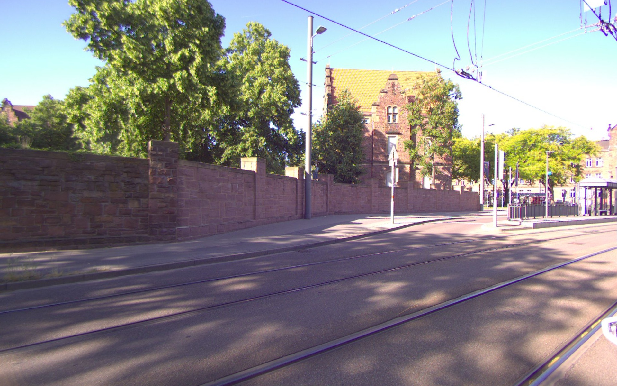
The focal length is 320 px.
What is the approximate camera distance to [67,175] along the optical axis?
781cm

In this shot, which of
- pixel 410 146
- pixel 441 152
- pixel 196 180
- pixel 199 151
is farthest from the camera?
pixel 441 152

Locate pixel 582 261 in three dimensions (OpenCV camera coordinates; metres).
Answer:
(6.53, 1.52, 7.59)

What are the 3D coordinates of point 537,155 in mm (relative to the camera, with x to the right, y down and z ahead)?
(33953, -5754, 47463)

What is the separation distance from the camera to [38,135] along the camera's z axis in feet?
199

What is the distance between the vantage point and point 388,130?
43292 mm

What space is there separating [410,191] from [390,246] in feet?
63.7

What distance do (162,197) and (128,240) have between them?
1.37 m

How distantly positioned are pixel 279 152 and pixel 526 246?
103 feet

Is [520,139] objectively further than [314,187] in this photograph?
Yes

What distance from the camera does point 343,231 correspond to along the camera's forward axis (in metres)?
11.9

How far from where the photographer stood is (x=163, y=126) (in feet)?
57.4

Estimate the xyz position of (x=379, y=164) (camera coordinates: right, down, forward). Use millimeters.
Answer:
(9387, -4090, 43452)

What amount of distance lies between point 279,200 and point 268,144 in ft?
61.5

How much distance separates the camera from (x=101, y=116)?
14553 mm

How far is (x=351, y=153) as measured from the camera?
2628cm

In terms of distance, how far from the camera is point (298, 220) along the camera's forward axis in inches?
582

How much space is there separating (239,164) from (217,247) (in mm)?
5463

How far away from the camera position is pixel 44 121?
58.8 m

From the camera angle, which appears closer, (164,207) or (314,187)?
(164,207)

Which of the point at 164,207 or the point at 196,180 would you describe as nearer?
the point at 164,207

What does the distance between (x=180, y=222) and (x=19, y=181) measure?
3675mm

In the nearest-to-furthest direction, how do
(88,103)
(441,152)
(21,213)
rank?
(21,213) < (88,103) < (441,152)
